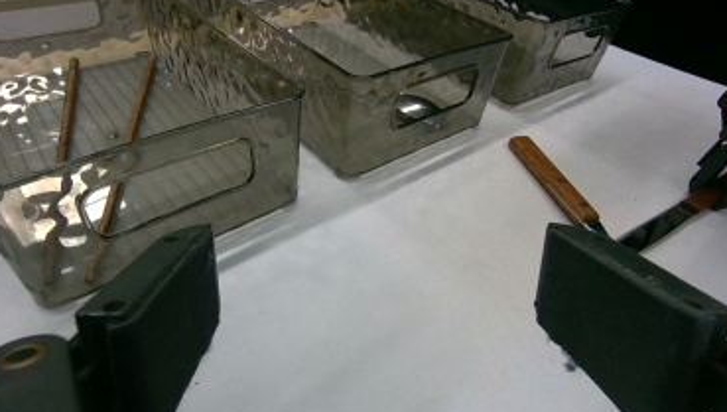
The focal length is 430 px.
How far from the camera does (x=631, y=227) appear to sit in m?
0.294

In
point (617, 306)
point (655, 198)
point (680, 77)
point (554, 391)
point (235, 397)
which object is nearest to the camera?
point (617, 306)

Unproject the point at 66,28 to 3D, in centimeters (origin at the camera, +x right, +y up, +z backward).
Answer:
(-25.3, 15.1, -35.1)

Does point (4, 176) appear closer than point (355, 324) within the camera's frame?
No

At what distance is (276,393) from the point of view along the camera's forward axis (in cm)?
18.1

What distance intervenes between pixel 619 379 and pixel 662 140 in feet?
1.289

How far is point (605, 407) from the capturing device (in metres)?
0.196

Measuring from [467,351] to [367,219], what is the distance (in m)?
0.100

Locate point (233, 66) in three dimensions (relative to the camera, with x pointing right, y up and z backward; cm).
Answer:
(-8.5, 9.1, -27.5)

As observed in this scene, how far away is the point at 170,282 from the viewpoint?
7.3 cm

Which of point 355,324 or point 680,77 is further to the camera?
point 680,77

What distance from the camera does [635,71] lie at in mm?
498

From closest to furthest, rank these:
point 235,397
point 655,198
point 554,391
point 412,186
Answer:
point 235,397 < point 554,391 < point 412,186 < point 655,198

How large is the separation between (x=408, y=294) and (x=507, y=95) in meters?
0.246

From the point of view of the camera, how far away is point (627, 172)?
344 millimetres

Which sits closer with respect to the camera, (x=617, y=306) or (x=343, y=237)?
(x=617, y=306)

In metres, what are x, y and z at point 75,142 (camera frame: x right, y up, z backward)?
(-0.202, 0.044, -0.290)

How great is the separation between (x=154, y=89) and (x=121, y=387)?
344mm

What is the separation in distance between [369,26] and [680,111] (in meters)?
0.321

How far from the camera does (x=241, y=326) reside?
0.203 meters

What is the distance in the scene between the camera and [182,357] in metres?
0.077

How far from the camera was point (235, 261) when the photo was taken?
232mm

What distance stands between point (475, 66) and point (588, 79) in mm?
228
